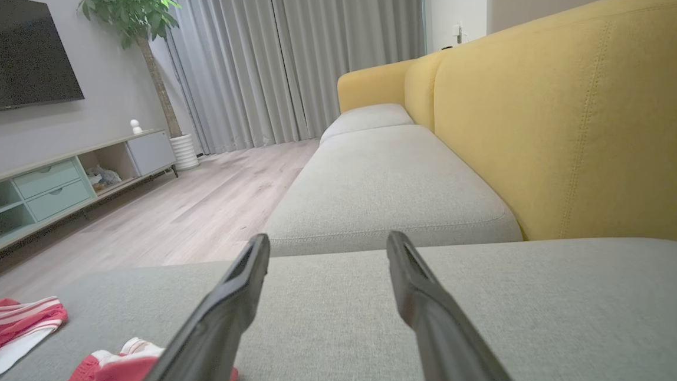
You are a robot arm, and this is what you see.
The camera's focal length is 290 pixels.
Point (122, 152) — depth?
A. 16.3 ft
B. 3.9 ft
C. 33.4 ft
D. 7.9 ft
D

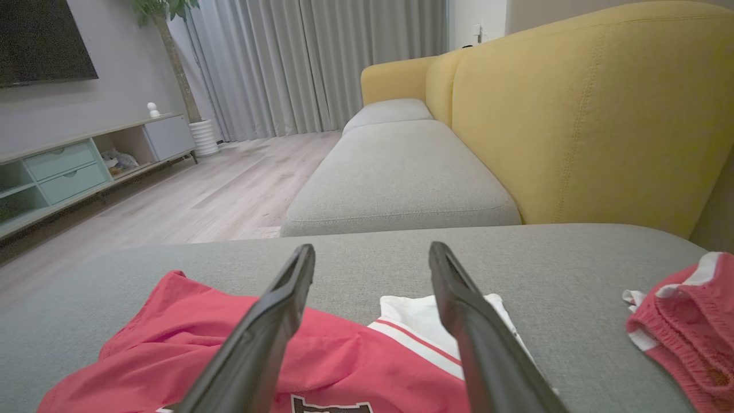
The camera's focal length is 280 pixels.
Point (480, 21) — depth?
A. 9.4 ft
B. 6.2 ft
B

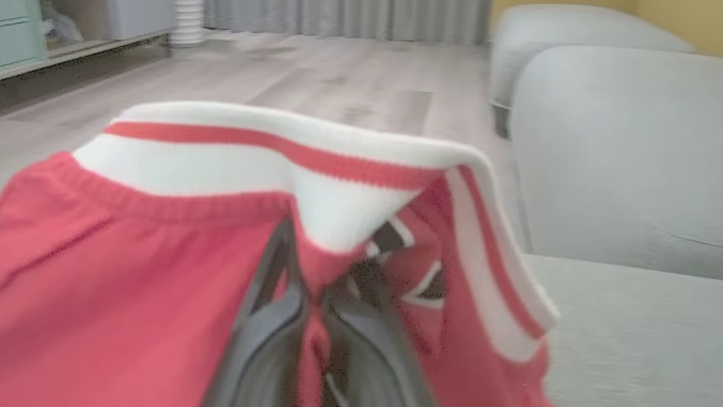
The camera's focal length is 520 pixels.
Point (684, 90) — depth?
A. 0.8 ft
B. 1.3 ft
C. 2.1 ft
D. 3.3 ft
D

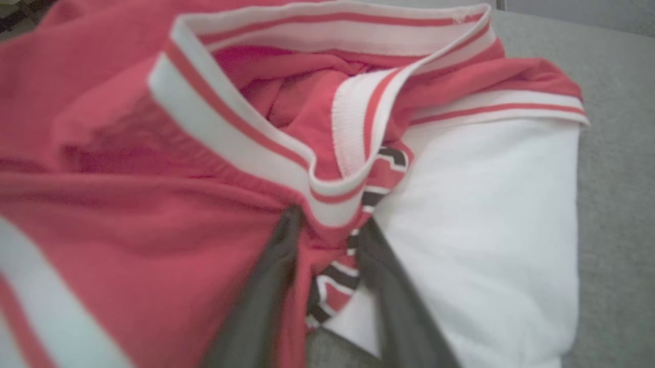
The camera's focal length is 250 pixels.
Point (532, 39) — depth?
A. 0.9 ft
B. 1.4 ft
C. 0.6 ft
C

